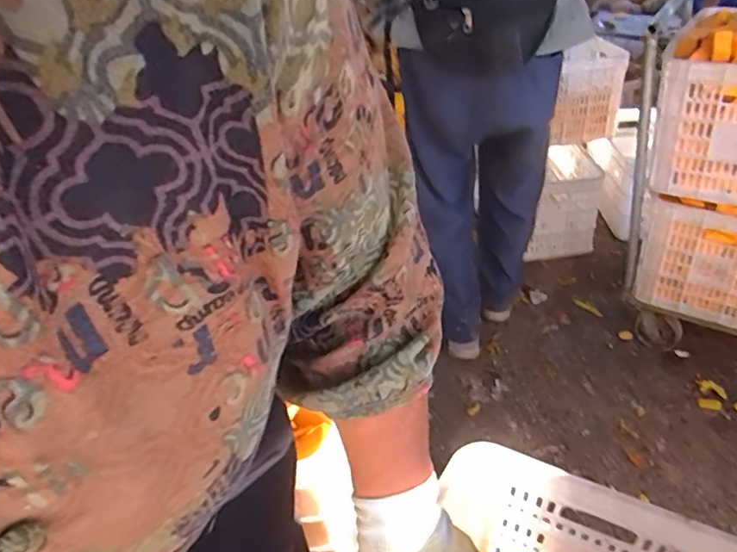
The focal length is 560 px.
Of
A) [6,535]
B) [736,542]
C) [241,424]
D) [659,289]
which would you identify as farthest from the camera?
[659,289]

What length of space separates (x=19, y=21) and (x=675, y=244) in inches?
51.19

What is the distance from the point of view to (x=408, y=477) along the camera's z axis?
0.372m

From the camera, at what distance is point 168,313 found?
0.737ft

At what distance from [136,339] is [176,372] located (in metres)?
0.025

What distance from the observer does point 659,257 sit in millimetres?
1245

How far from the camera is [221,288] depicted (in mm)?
235

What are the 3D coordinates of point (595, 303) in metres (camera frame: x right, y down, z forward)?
(0.688, 0.083, 1.607)

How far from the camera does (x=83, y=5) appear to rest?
0.566ft

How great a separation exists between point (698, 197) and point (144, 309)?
1225 mm

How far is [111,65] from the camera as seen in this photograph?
182 mm

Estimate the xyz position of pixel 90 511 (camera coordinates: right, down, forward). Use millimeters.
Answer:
(-103, 90, 232)

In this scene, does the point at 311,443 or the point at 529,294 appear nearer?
the point at 311,443

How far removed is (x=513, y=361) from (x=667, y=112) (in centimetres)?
72.8

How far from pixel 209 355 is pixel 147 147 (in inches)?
3.47

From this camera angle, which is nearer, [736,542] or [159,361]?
[159,361]

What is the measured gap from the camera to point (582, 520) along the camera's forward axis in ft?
2.033

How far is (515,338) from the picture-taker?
5.103 feet

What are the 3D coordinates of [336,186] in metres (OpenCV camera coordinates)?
(-0.013, -0.043, 0.282)

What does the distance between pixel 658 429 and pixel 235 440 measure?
1244 mm

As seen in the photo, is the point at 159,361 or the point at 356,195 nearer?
the point at 159,361

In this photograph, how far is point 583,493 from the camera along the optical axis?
590 mm

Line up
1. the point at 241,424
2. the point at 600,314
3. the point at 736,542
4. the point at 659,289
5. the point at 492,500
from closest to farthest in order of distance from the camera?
the point at 241,424 < the point at 736,542 < the point at 492,500 < the point at 659,289 < the point at 600,314
